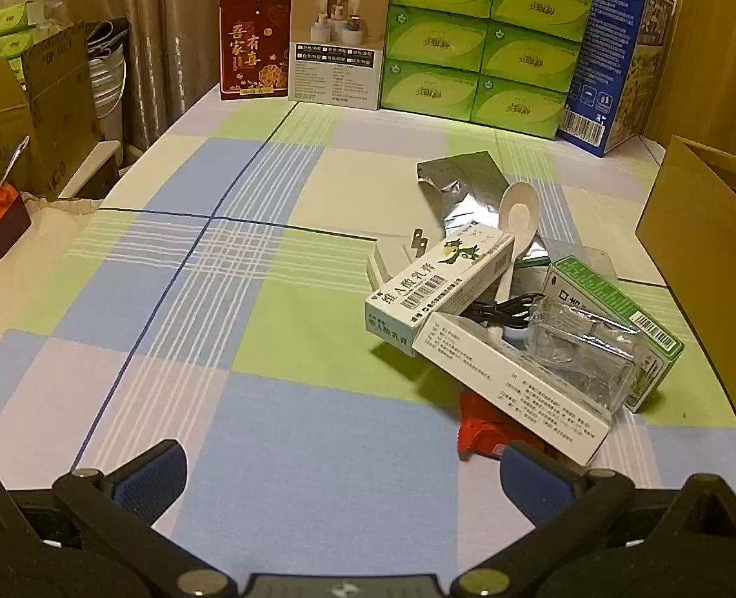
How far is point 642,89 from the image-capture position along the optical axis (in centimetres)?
66.0

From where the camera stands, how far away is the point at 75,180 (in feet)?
3.590

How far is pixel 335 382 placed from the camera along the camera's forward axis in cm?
30.5

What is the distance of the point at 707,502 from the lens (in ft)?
0.233

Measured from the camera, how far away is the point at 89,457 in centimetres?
23.9

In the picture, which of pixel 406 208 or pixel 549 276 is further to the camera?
pixel 406 208

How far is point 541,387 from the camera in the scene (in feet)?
0.785

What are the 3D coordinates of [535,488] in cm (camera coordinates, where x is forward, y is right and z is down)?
(11.2, 4.3, 4.8)

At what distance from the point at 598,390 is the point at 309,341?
0.199 meters

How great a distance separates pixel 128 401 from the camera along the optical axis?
0.273 m

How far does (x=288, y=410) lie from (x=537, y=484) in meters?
0.198

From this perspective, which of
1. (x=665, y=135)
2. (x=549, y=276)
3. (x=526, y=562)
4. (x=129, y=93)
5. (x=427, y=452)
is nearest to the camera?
(x=526, y=562)

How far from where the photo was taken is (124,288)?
0.350m

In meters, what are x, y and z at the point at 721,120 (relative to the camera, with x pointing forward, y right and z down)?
(0.707, 0.693, -0.359)

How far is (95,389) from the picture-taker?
27.6 centimetres

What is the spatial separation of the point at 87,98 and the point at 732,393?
61.02 inches

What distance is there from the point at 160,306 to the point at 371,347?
16.1 cm

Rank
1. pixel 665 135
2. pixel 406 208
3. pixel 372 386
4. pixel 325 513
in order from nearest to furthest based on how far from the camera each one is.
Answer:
pixel 325 513
pixel 372 386
pixel 406 208
pixel 665 135

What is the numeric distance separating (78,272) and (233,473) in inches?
9.40

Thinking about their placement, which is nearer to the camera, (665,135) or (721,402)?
(721,402)

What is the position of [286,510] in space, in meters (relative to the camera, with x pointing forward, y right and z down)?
(0.235, -0.043, 0.112)

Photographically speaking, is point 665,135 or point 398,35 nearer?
point 398,35

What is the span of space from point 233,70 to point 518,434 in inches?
23.85
